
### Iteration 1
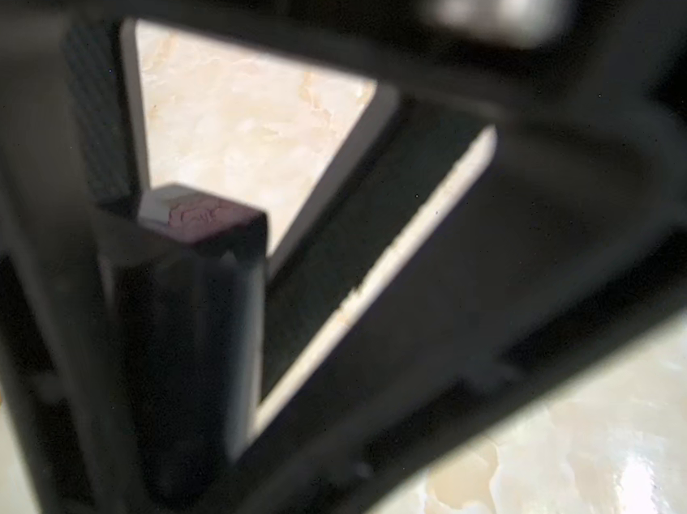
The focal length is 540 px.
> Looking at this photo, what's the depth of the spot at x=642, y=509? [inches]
Maybe 11.7 inches.
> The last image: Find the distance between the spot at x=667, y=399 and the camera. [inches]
It's about 12.8 inches away.

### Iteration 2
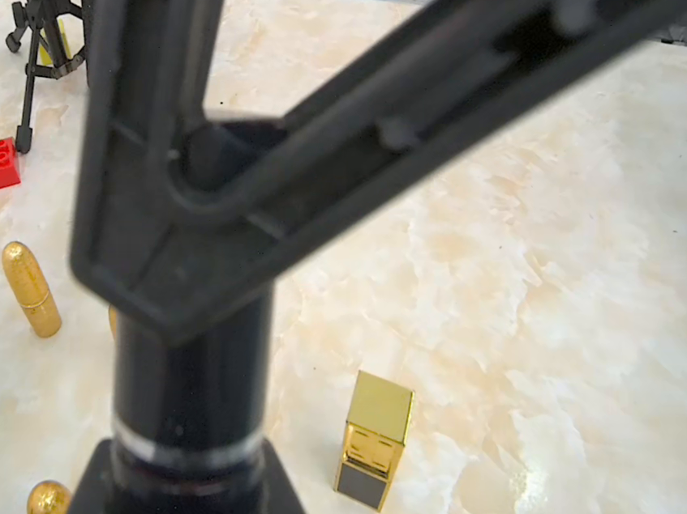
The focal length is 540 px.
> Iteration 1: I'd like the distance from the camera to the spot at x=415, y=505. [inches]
About 11.4 inches from the camera.

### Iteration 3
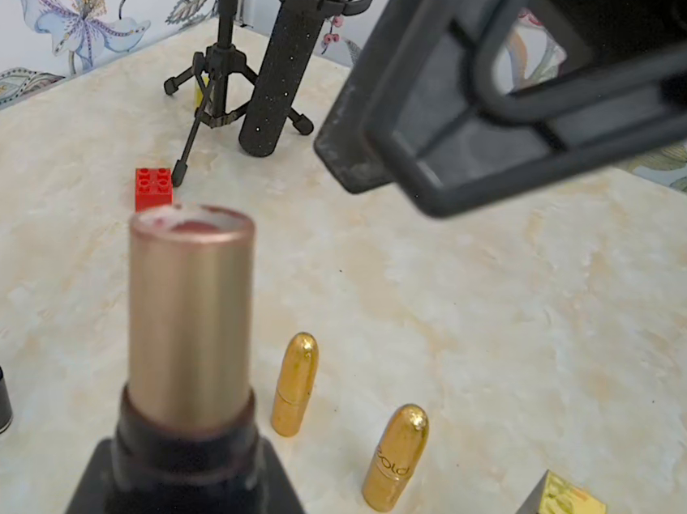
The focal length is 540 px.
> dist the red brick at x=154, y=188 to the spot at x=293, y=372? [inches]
~8.6 inches
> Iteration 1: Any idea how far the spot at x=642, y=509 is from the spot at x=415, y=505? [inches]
I'd say 3.6 inches.
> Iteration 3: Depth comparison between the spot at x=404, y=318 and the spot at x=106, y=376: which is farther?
That's the spot at x=404, y=318.
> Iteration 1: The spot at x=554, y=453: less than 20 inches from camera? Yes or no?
yes
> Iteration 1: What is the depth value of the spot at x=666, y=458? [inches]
It's about 12.3 inches away.
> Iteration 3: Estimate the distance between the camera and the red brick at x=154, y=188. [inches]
Close to 17.5 inches.
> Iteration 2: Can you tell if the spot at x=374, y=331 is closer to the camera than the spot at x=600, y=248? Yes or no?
yes
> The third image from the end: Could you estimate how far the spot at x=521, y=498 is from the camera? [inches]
Close to 11.6 inches.
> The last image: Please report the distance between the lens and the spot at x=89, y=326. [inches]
About 14.1 inches from the camera.
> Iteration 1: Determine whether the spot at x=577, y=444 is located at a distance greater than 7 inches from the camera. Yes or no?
yes
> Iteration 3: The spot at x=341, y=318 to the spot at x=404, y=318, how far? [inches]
About 1.8 inches apart.
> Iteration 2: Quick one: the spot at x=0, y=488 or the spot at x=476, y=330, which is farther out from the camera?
The spot at x=476, y=330 is farther.
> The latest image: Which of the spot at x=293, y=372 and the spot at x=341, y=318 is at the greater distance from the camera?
The spot at x=341, y=318 is further away.
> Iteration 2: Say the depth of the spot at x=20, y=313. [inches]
12.8 inches.
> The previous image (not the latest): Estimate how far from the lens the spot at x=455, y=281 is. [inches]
Roughly 15.1 inches.
